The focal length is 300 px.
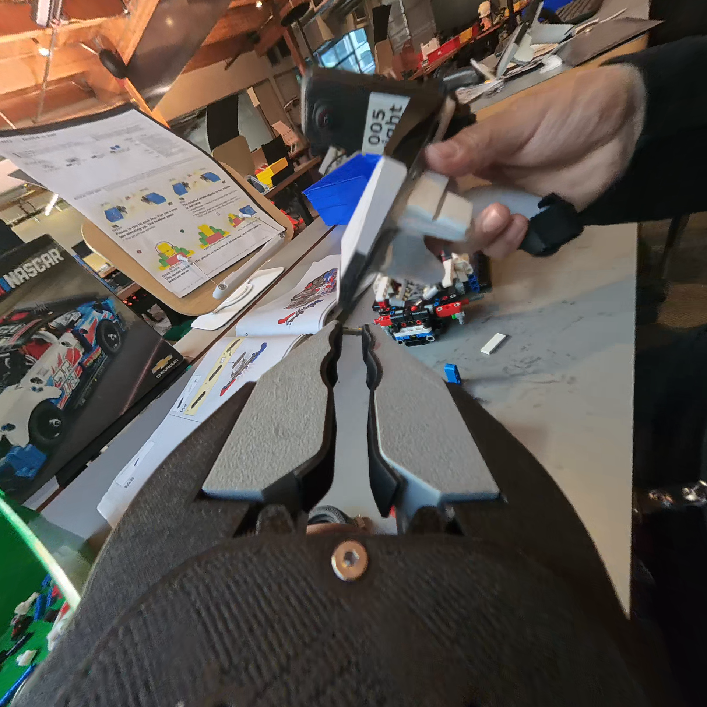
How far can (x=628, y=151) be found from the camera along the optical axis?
6.93 inches

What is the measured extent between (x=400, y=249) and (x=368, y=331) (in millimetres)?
89

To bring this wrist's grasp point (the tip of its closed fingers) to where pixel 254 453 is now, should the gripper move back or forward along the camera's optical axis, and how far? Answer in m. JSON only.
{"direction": "back", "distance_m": 0.080}

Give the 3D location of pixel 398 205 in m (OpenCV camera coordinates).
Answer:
(0.022, -0.073, 0.147)

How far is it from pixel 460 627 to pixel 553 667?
12 mm

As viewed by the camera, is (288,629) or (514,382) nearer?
(288,629)

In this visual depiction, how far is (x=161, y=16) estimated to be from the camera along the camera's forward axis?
4249 mm

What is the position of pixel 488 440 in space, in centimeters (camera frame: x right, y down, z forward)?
(3.4, 2.2, 7.6)

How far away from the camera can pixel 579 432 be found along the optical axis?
0.183 m

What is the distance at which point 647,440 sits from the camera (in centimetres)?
17.7

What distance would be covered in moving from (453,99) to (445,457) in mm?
207

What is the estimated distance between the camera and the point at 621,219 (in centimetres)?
21.7

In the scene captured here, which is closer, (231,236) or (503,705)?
(503,705)

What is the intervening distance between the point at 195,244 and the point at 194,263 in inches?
1.68

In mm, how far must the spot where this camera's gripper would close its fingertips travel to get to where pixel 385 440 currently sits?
85

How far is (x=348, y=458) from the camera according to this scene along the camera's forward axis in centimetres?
24.5

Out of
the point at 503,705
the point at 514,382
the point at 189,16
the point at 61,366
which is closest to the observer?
the point at 503,705

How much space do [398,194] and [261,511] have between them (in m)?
0.144

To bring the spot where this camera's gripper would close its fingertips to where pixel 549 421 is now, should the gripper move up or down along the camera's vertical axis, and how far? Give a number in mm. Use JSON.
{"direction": "down", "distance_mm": 60}

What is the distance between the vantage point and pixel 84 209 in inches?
18.99

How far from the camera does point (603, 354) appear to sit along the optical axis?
212mm

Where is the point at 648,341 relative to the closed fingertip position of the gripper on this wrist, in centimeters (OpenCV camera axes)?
(23.3, 0.6, 8.2)

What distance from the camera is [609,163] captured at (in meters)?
0.177

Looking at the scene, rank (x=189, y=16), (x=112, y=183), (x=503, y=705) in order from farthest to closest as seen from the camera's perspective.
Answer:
(x=189, y=16), (x=112, y=183), (x=503, y=705)

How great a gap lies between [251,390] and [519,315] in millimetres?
265

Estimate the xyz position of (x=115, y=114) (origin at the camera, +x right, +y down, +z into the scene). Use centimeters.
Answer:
(-50.9, -51.0, 63.3)

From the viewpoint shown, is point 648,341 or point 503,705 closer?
point 503,705
